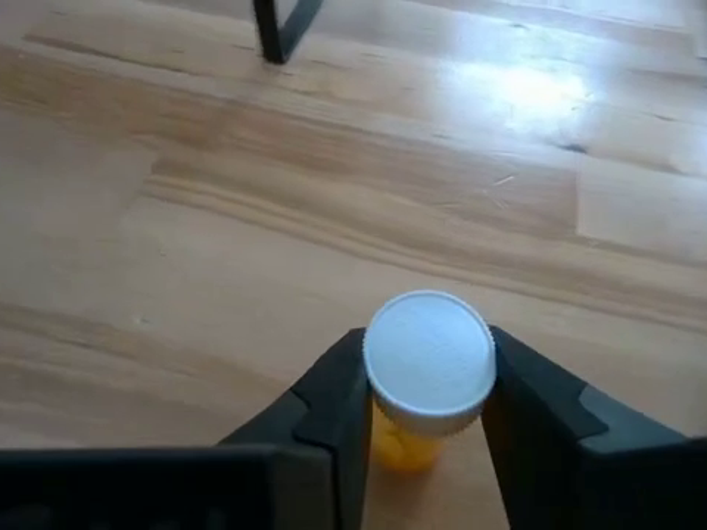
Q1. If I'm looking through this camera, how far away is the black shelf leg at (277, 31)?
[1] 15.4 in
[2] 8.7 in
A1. [2] 8.7 in

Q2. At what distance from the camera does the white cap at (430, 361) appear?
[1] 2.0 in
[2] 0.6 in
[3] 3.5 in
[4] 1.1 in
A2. [3] 3.5 in

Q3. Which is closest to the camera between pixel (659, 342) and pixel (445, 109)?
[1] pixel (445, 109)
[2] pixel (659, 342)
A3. [2] pixel (659, 342)

